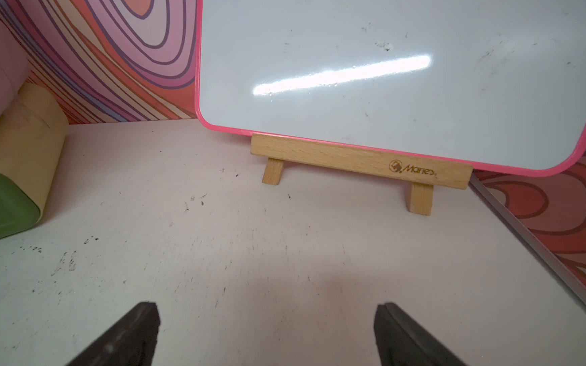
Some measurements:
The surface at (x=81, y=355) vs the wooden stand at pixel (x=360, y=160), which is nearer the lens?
The surface at (x=81, y=355)

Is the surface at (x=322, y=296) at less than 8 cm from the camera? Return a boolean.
False

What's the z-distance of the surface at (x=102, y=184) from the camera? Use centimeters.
Around 25.4 cm

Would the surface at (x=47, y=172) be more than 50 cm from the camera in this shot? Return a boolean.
False

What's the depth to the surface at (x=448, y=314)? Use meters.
Around 0.178 m

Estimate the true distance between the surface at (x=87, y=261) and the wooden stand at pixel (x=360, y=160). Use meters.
Around 0.266 m

